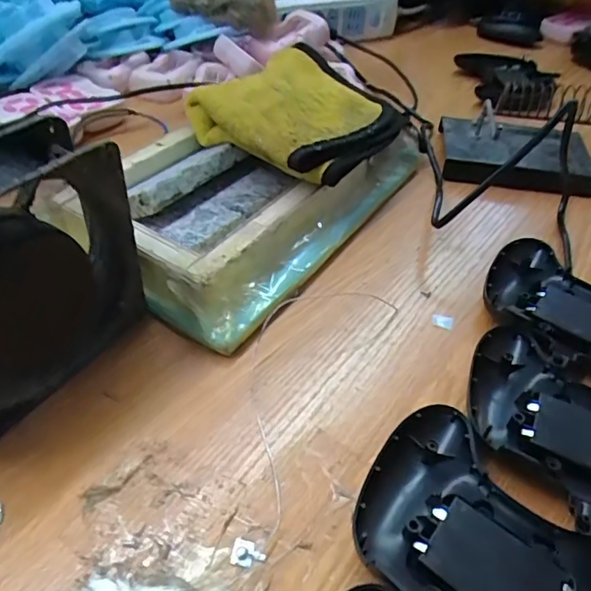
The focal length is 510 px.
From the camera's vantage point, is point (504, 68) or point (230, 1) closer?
point (230, 1)

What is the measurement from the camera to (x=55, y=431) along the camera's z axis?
0.256 metres

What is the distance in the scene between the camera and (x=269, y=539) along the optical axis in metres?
0.224

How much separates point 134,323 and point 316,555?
0.538ft

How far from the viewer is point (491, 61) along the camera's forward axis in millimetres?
630

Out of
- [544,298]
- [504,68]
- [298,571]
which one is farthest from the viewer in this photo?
[504,68]

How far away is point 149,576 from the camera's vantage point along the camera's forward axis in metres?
0.210

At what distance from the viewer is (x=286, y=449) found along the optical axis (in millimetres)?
255

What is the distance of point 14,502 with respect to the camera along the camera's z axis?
230 mm

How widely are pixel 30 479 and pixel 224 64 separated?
45.4 cm

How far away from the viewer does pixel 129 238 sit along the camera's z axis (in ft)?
0.893

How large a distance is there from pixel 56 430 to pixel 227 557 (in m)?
0.109

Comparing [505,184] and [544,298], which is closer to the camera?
[544,298]

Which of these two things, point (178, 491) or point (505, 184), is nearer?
point (178, 491)

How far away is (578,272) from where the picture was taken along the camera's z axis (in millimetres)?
371

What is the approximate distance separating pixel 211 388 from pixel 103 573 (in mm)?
100

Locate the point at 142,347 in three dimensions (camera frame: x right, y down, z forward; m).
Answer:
(-0.089, 0.030, 0.297)

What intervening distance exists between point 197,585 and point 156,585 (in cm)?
1.6

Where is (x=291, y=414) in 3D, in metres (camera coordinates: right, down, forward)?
(-0.002, 0.062, 0.270)

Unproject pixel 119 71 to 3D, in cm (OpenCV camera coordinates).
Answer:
(-18.3, -23.4, 53.7)

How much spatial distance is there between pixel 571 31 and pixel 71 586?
2.700ft

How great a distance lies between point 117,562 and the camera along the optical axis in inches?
8.44

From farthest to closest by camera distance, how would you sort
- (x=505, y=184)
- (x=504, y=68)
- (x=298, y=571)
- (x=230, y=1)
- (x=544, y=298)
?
(x=504, y=68) > (x=230, y=1) > (x=505, y=184) > (x=544, y=298) > (x=298, y=571)
